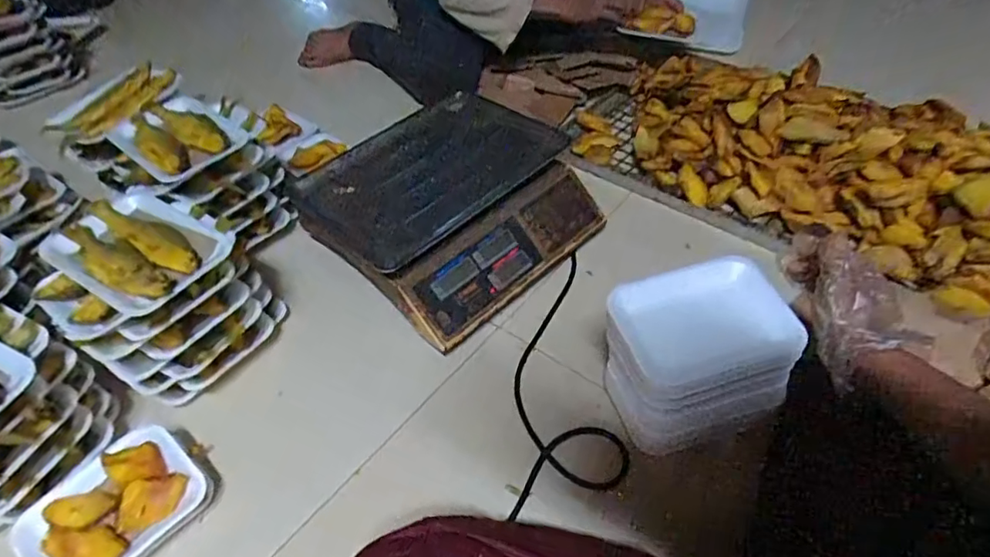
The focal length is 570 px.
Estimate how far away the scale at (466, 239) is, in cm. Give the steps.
Edges: (371, 283), (561, 132)
True size ≈ 34.7 cm
Size in pixels = sqrt((561 - 371)^2 + (283 - 132)^2) = 243 px
Depth = focal length * true size / size in pixels = 570 * 34.7 / 243 = 81.4 cm
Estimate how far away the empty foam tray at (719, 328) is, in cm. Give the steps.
Edges: (619, 334), (789, 306)
True size ≈ 16.3 cm
Size in pixels = sqrt((789 - 619)^2 + (334 - 306)^2) = 172 px
Depth = focal length * true size / size in pixels = 570 * 16.3 / 172 = 54.0 cm
